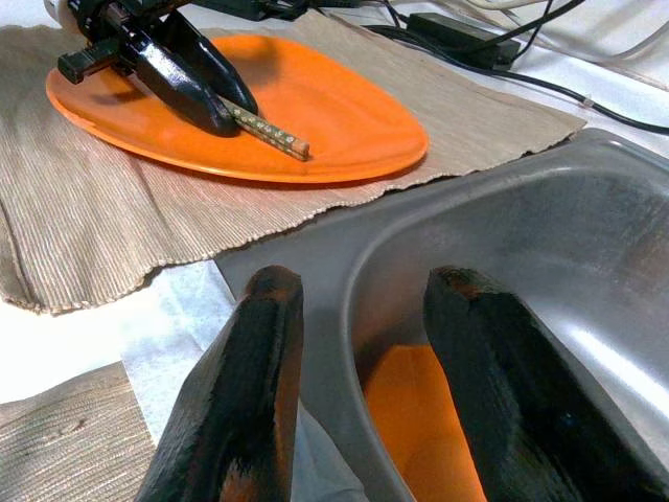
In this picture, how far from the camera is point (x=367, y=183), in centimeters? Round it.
I'd estimate 25cm.
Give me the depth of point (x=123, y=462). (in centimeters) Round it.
The camera is 11cm from point (x=123, y=462).
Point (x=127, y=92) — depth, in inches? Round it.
11in from the camera.
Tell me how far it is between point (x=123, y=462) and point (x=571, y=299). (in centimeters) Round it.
Looks like 40cm.
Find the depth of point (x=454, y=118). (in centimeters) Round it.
35cm, roughly.
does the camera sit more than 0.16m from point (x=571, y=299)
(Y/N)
Y
